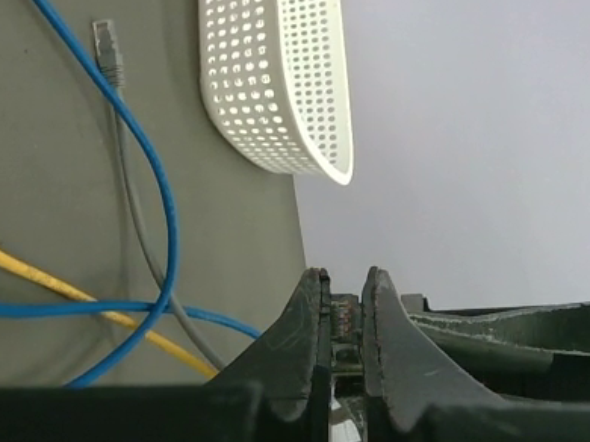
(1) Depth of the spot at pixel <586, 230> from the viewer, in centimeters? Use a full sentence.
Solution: The z-distance from the camera to the spot at pixel <586, 230> is 66 cm.
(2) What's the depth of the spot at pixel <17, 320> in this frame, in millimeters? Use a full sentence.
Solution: From the lens, the spot at pixel <17, 320> is about 289 mm away.
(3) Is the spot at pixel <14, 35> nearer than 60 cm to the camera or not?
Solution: yes
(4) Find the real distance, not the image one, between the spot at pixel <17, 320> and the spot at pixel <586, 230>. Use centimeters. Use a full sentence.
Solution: The distance of the spot at pixel <17, 320> from the spot at pixel <586, 230> is about 60 cm.
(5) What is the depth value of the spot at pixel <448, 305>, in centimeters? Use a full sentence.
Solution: In camera coordinates, the spot at pixel <448, 305> has a depth of 72 cm.
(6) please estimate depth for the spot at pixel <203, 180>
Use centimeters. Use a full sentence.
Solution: The z-distance from the camera to the spot at pixel <203, 180> is 50 cm.
